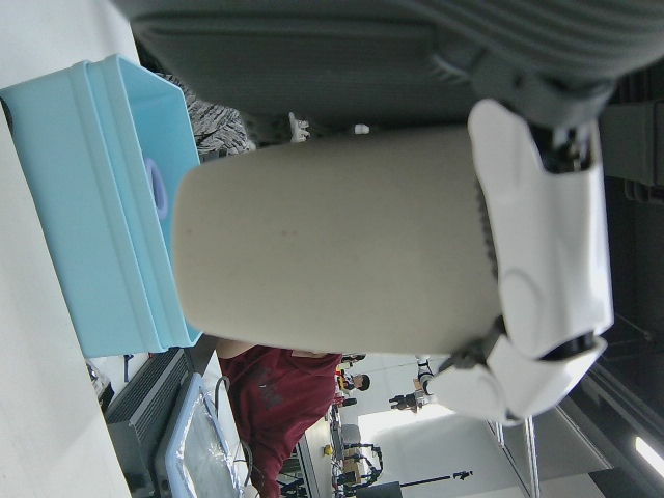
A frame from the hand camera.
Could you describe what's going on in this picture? The view is tilted, with part of a robot gripper and a smooth beige surface very close to the camera. Behind it, an open bin sits on a pale tabletop, and a person in a dark red top is nearby. Further back is a large indoor workspace with equipment, bright lights and at least one more person.
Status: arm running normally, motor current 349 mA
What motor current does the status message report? The status message reports a motor current of 349 mA.
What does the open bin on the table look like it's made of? Plastic
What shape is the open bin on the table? Rectangular, like a box
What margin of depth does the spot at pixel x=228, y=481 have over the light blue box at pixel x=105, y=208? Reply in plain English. It's 39.7 cm farther away.
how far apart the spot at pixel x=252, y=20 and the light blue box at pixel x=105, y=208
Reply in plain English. Around 48.0 cm, point to point.
